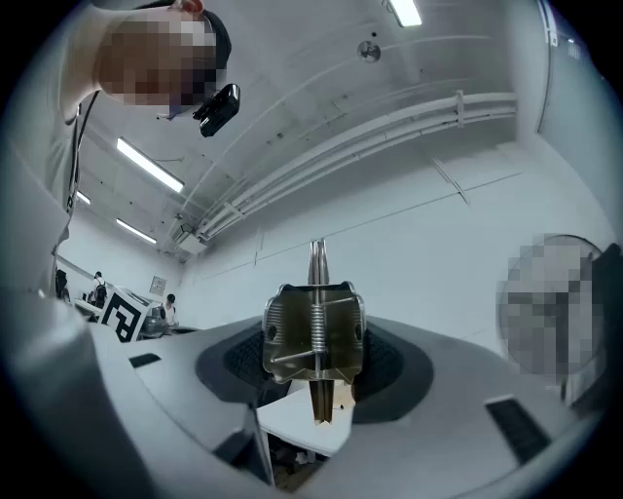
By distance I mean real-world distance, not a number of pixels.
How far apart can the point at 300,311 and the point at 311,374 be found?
43 millimetres

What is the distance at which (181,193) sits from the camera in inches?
87.02

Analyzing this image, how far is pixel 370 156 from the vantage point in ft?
6.192

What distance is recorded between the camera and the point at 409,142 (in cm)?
161.7

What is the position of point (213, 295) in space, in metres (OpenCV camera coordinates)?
(-1.788, 0.895, 2.290)

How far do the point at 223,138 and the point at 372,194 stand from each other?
227.0 cm

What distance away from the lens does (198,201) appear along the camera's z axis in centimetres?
252.7

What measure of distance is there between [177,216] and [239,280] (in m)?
2.121

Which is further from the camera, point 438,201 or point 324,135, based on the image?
point 324,135

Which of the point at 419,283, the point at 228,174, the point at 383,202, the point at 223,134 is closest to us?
the point at 419,283

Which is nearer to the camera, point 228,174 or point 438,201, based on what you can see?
point 438,201

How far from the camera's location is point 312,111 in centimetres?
168.2

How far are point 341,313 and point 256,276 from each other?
2.020 m

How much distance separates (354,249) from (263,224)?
1.710 meters

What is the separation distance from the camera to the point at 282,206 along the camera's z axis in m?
2.412

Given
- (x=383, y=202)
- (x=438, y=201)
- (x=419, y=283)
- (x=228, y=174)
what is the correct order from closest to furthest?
(x=419, y=283) < (x=438, y=201) < (x=383, y=202) < (x=228, y=174)

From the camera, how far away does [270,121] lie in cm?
175.5

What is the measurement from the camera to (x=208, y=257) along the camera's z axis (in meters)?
3.201

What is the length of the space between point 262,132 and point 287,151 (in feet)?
1.663

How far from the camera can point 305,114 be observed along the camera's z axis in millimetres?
1716

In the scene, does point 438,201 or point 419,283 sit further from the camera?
point 438,201

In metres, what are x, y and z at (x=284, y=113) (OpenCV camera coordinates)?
(-0.406, -1.931, 1.688)

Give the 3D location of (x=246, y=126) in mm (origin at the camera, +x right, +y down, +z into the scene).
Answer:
(-944, -1720, 1654)
